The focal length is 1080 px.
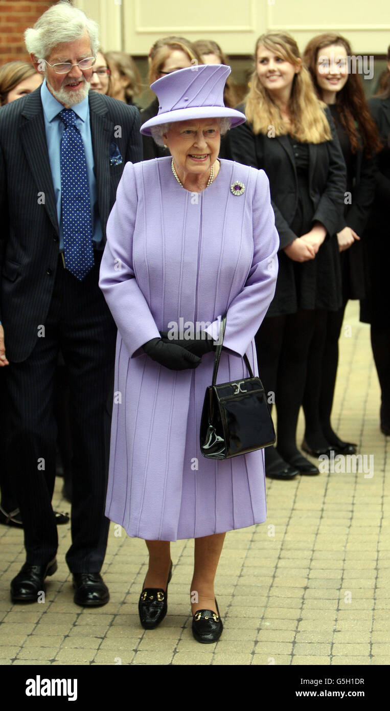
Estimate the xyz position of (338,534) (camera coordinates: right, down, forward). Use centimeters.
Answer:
(69, 87, 521)

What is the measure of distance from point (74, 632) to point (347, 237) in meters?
3.02

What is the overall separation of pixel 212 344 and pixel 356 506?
2092 millimetres

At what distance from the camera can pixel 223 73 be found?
381 cm

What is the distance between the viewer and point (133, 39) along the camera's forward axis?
8.85 m

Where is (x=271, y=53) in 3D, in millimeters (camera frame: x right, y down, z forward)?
(406, -1609, 5750)

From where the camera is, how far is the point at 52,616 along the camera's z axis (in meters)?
4.33

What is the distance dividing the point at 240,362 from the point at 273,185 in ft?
6.73

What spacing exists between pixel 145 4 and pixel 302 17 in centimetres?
128

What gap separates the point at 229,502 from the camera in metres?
3.96

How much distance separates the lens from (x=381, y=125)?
6.45 meters

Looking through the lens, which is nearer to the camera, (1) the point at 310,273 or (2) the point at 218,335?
(2) the point at 218,335

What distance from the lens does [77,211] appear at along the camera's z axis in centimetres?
419

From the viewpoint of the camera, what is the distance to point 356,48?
28.8 feet

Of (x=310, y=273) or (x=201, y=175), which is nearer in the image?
(x=201, y=175)

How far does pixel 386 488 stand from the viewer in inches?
232

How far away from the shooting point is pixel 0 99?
568cm

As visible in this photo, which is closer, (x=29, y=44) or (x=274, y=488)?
(x=29, y=44)

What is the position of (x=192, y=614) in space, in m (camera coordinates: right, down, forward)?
(-0.01, 0.99, 4.14)

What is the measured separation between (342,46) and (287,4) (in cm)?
270

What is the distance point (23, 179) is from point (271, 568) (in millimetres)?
2016
